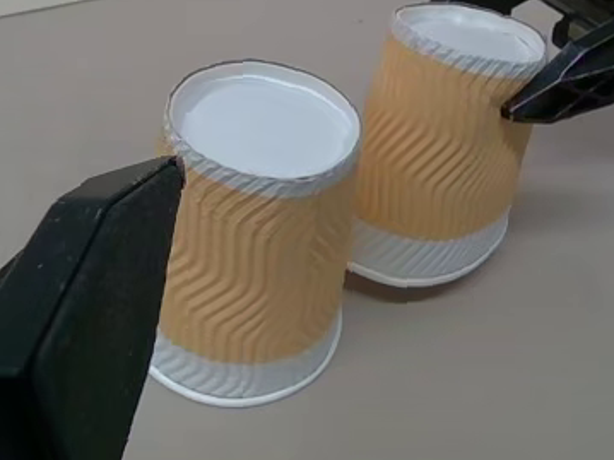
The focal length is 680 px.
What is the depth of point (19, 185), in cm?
25.5
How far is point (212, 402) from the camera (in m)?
0.201
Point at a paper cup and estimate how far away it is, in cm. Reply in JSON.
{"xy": [262, 137], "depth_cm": 18.0}
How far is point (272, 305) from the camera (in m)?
0.194
